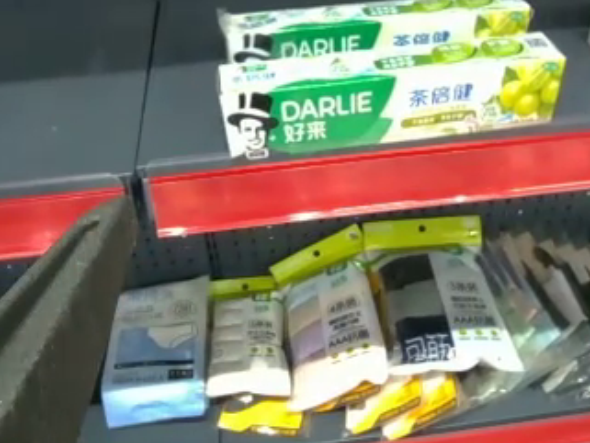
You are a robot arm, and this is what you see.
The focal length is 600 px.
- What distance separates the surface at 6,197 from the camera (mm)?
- 392 mm.
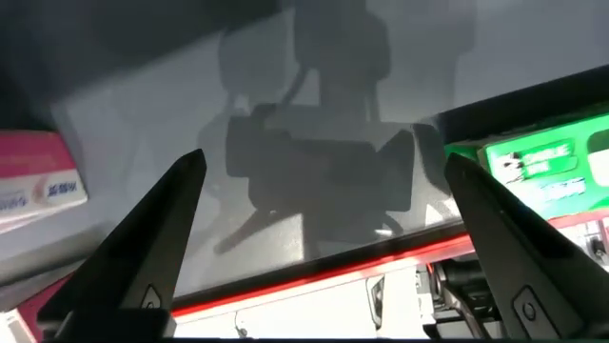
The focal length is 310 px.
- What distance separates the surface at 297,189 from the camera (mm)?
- 176 mm.
